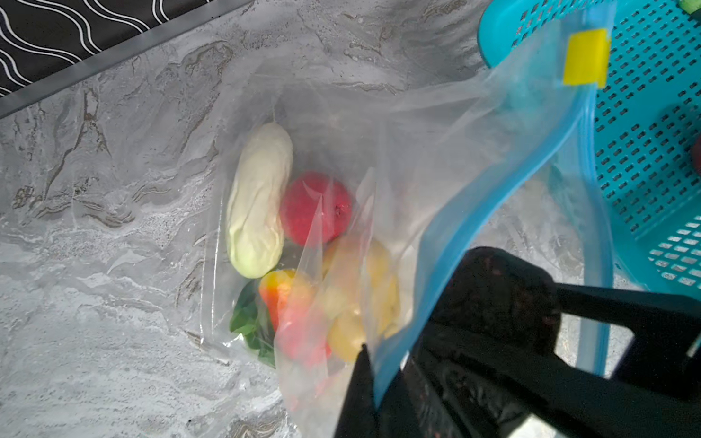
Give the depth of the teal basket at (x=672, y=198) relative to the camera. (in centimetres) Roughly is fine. 28 centimetres
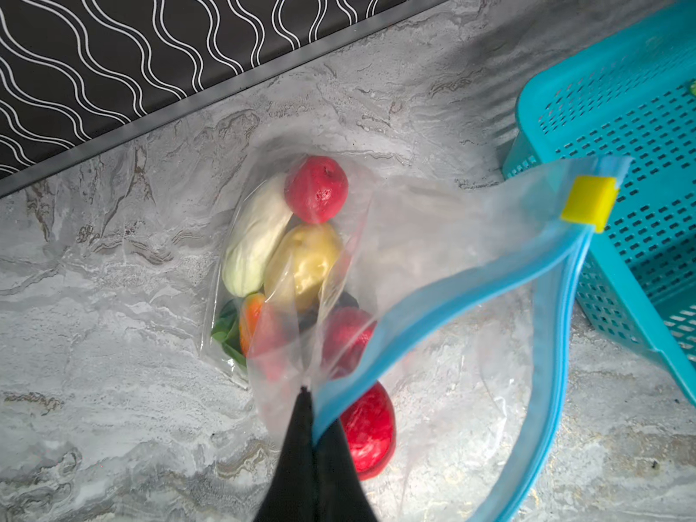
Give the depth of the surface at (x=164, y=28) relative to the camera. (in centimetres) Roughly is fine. 28 centimetres
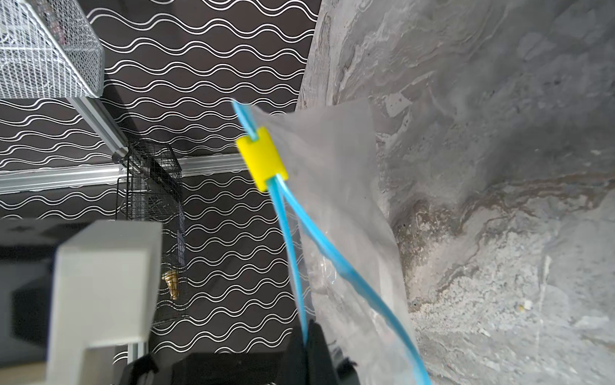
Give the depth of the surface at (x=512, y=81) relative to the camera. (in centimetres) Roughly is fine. 14 centimetres
